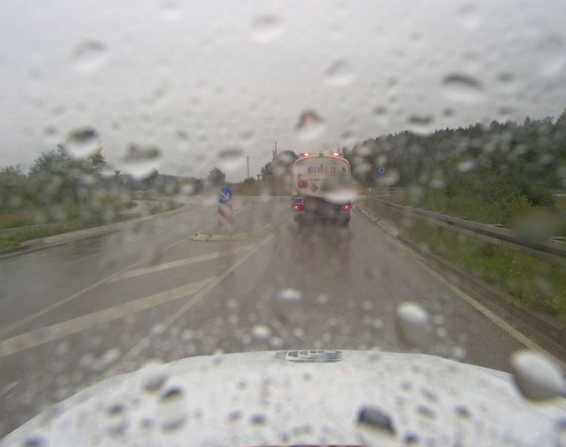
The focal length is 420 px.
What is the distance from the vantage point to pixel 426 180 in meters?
33.0

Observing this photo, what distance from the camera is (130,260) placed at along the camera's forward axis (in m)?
10.0

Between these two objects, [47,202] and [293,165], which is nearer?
[293,165]

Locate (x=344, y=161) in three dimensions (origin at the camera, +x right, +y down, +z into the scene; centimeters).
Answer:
(251, -251, 1674)

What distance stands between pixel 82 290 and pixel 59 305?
79 cm

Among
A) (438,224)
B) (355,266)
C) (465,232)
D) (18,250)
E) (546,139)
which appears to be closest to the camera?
(465,232)

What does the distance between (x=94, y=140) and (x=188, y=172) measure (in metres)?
25.3

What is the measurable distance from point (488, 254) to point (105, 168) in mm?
34183

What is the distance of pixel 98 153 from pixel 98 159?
2.32 ft

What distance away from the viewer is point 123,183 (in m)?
68.4

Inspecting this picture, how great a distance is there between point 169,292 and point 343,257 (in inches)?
434

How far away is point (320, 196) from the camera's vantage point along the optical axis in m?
16.9

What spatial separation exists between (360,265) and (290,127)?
20.3ft

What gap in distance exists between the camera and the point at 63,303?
612cm

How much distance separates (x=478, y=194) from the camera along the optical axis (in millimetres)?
31429

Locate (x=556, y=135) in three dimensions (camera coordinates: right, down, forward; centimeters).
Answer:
(4589, -1451, 6664)

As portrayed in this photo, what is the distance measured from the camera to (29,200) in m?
29.3

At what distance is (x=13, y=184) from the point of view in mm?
27584

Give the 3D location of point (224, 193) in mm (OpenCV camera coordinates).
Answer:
(-1947, -1024, 13977)

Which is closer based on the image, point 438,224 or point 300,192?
point 438,224

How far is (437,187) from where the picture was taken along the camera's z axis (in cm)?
3246

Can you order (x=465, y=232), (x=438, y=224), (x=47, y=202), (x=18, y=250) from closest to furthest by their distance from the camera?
(x=465, y=232), (x=438, y=224), (x=18, y=250), (x=47, y=202)

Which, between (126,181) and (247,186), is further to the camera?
(126,181)
